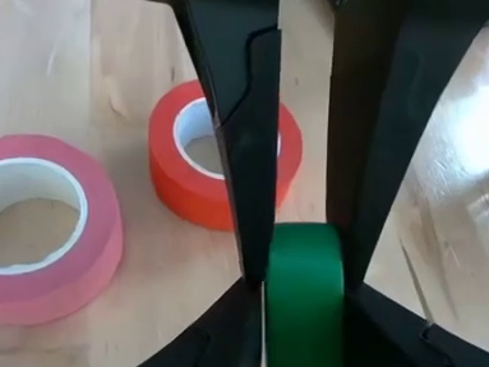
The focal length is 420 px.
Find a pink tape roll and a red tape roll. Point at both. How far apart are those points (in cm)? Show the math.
Pink tape roll: pixel (10, 169), depth ~ 14.2 cm
Red tape roll: pixel (189, 188), depth ~ 15.1 cm
Difference in the image plane ~ 6.0 cm
Depth difference = 15.1 - 14.2 = 0.9 cm
Straight-line distance = sqrt(difference in the image plane**2 + depth difference**2) = sqrt(6.0**2 + 0.9**2) = 6.1 cm
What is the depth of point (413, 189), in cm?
20.4
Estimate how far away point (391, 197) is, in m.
0.089
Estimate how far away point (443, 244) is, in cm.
19.2
